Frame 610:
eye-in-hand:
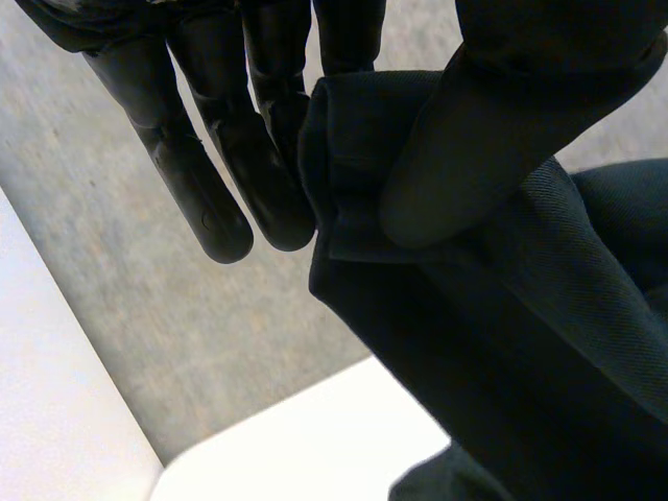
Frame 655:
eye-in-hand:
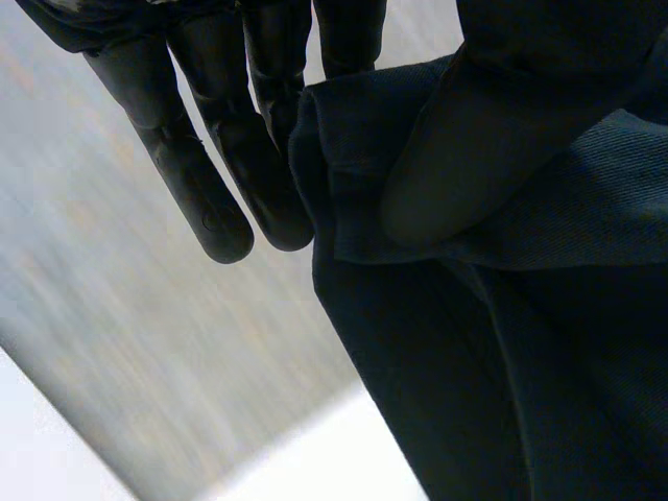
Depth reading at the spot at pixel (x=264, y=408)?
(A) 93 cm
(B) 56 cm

B

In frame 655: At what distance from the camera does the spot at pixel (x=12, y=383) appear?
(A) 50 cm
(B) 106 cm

A

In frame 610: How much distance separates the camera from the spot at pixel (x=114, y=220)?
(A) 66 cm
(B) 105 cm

A

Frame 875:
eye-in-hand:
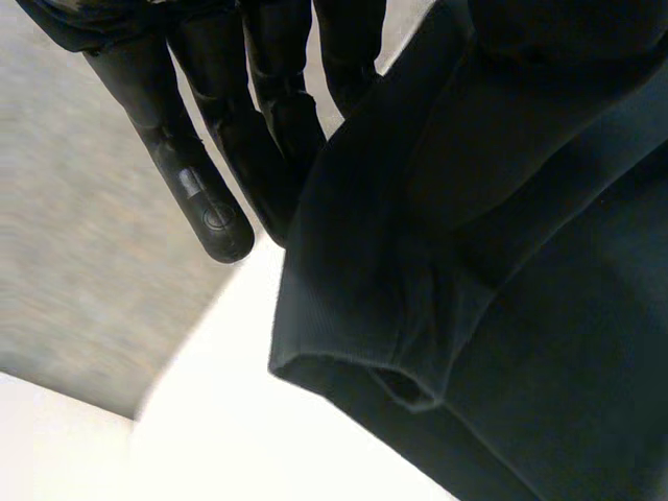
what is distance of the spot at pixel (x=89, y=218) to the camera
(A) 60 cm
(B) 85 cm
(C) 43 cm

A

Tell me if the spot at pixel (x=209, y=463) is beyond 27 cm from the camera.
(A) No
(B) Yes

B

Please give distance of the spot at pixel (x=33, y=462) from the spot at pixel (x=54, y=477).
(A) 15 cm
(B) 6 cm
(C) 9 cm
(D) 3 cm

D

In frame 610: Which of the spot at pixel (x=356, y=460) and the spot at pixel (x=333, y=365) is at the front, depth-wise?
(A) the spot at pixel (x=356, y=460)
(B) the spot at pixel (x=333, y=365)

A

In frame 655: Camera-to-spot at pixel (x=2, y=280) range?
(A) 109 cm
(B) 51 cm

B

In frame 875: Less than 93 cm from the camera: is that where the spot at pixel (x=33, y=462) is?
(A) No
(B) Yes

B

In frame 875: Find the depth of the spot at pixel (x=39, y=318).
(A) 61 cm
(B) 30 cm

A

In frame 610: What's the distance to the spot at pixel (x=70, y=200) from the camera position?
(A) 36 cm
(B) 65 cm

B

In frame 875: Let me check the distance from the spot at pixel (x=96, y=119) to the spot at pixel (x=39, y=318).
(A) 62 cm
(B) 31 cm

B

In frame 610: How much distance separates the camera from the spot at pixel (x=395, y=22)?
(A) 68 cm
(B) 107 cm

A

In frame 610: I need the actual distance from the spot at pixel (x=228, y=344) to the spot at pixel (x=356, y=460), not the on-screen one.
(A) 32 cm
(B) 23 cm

A

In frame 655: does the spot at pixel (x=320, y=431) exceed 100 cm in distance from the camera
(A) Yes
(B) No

B

